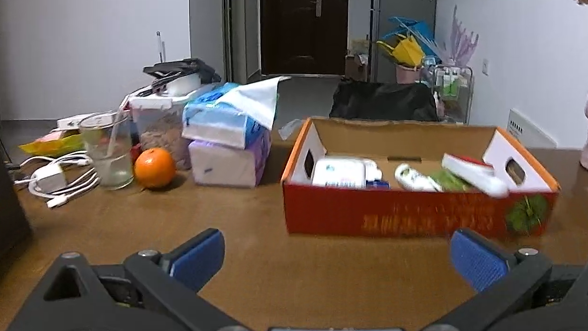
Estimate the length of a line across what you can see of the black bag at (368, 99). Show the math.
Real size ≈ 47.0 cm
Edge pixels: (333, 98), (435, 103)
Size in the image = √((435 − 333)² + (103 − 98)²) = 102 px
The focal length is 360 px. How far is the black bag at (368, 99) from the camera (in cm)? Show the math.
Depth = focal length × real size ÷ size in the image = 360 × 47.0 ÷ 102 = 165.9 cm
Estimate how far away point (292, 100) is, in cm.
364.4
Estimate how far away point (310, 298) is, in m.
0.310
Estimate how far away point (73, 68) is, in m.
2.496
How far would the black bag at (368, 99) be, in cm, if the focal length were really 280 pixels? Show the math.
Depth = focal length × real size ÷ size in the image = 280 × 47.0 ÷ 102 = 129.0 cm
